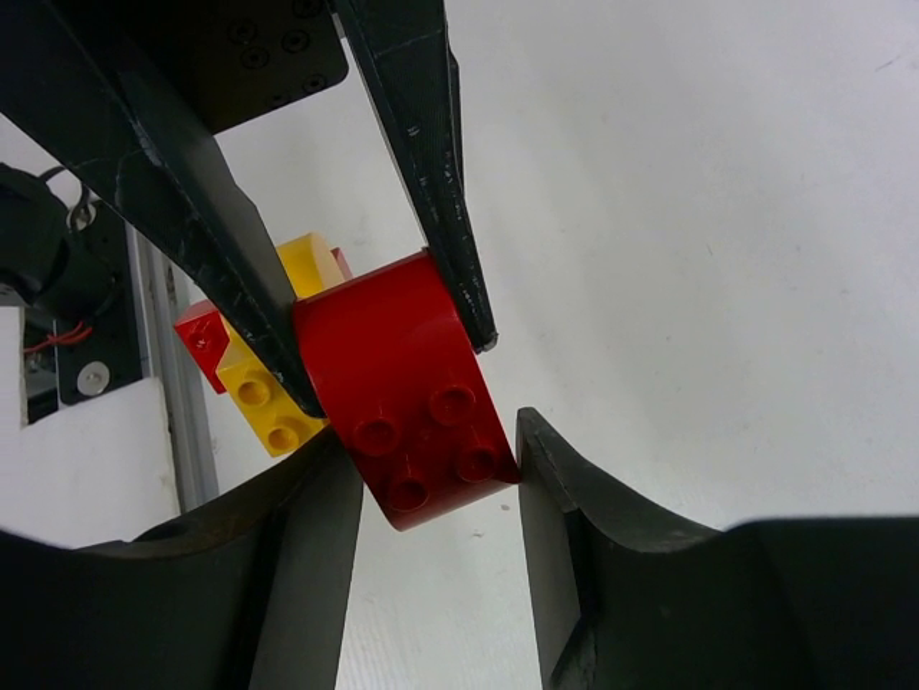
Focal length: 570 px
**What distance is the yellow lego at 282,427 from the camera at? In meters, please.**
Around 0.16 meters.

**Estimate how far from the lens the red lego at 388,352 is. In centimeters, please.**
Around 11 centimeters.

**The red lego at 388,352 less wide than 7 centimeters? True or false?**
True.

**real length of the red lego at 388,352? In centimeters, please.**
Around 6 centimeters.

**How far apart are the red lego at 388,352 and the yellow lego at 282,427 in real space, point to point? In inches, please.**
Around 3 inches.

